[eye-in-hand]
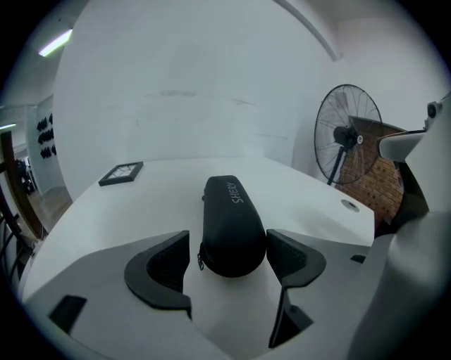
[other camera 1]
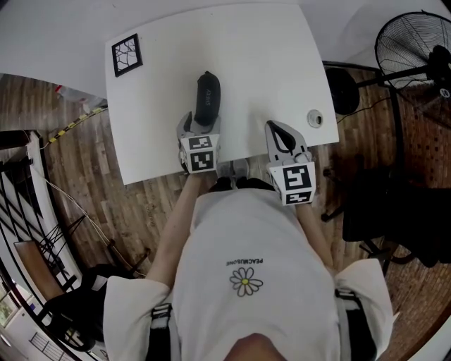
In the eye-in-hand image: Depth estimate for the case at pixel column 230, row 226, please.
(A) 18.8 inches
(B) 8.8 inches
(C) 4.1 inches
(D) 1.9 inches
C

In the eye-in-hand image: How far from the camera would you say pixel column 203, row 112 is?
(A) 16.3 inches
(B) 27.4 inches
A

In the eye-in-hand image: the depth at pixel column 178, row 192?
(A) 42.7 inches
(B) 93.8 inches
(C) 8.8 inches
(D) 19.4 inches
C

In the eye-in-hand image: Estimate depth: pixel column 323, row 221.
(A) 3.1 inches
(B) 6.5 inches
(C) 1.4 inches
B

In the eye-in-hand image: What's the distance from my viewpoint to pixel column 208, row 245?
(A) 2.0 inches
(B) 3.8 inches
B

